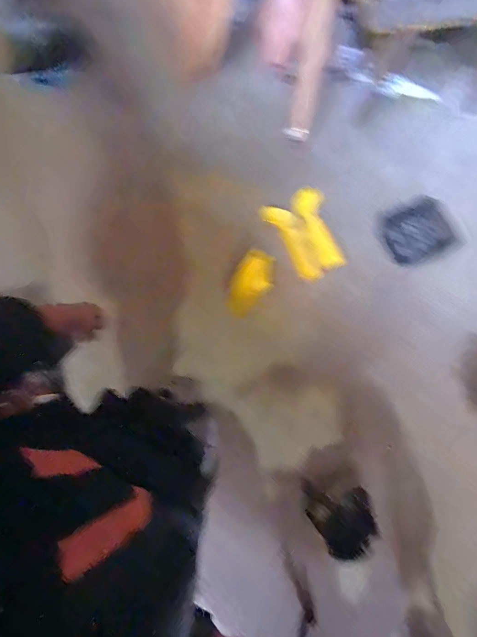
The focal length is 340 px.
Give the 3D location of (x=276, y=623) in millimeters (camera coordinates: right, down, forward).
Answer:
(135, 1083, 1203)

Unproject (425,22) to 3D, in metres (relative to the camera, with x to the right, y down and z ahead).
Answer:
(0.888, -1.408, 1.619)

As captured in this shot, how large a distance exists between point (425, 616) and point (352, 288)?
133.1cm

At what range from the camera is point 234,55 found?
5.723ft

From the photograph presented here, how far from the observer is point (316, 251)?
159.4cm

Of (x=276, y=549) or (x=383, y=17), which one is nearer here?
(x=276, y=549)

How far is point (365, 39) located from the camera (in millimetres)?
1663

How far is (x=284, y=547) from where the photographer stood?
52.33 inches

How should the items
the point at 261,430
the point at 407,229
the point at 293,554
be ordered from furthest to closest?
1. the point at 407,229
2. the point at 261,430
3. the point at 293,554

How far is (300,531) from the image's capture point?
134.2cm

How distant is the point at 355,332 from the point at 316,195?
0.689m

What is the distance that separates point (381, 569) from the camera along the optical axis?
1.382m

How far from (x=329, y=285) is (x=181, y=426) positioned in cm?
121.4

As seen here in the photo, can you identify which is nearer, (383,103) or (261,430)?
(261,430)

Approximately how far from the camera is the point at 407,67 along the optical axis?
1750mm

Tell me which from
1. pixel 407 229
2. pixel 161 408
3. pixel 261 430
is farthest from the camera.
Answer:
pixel 407 229

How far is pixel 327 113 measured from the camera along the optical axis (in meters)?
1.834

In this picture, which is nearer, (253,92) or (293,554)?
(293,554)

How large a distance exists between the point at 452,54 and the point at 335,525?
224.6cm

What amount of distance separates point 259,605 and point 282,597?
93 millimetres

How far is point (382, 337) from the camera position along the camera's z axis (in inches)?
61.98

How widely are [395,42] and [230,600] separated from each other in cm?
259.0

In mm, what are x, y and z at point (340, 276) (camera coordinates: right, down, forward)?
(484, -201, 1610)
